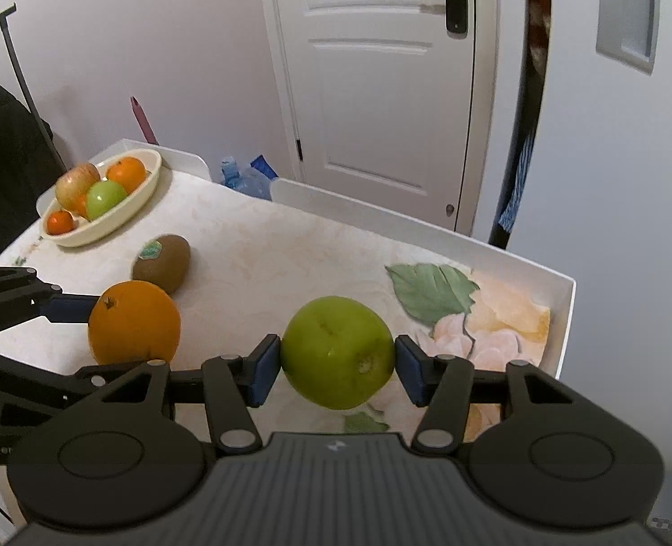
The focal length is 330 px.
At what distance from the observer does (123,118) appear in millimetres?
803

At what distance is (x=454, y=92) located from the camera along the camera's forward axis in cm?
90.5

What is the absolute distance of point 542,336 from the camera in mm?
188

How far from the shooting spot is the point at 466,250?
0.225 m

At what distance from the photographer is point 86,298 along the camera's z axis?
0.165 m

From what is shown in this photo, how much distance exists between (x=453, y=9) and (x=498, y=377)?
3.388ft

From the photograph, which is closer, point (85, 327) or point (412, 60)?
point (85, 327)

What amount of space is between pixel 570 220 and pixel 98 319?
0.342 metres

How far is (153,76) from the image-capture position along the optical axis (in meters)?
0.819

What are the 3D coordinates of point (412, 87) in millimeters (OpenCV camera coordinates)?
(257, -617, 979)

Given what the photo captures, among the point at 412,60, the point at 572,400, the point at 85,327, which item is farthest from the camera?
the point at 412,60

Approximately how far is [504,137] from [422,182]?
105.7cm

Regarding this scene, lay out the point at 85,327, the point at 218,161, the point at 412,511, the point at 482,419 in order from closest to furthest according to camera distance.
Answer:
the point at 412,511 < the point at 482,419 < the point at 85,327 < the point at 218,161

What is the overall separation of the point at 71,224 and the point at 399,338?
16.98 inches

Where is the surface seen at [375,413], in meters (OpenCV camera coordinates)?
(0.023, 0.081, 0.182)

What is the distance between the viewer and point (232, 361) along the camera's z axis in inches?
3.89

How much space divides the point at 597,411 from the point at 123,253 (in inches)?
15.12

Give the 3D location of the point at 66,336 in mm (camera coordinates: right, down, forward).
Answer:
(-250, 61, 233)

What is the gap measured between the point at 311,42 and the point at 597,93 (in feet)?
3.929

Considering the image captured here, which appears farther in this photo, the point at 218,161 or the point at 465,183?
the point at 218,161

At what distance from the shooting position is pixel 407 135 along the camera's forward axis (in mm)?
1125

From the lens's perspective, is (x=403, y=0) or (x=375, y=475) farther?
(x=403, y=0)

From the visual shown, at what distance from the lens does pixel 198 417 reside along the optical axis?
0.185 metres
